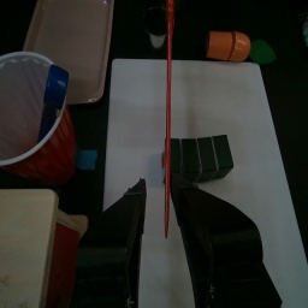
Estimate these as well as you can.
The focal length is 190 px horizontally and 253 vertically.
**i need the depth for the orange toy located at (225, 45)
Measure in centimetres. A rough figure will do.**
34

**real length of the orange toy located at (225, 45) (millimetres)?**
77

